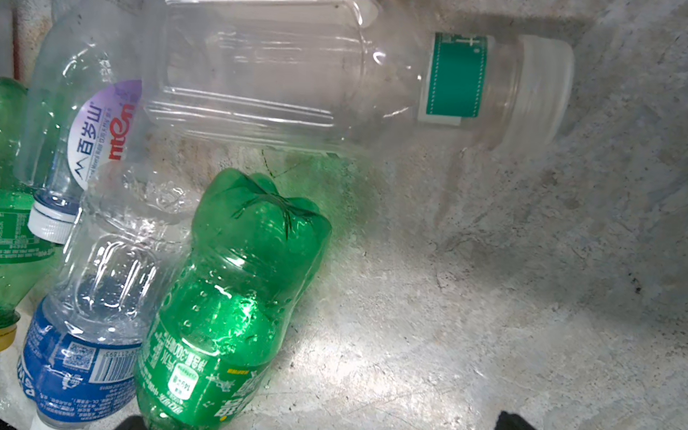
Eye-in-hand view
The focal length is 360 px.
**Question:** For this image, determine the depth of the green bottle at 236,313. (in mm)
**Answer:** 146 millimeters from the camera.

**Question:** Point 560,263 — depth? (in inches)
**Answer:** The camera is 6.5 inches from point 560,263.

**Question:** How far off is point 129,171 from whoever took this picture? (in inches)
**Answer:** Somewhere near 7.3 inches.

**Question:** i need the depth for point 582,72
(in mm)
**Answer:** Roughly 164 millimeters.

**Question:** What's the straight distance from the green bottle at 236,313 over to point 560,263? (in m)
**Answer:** Close to 0.141 meters.

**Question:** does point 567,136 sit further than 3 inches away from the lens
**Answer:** yes

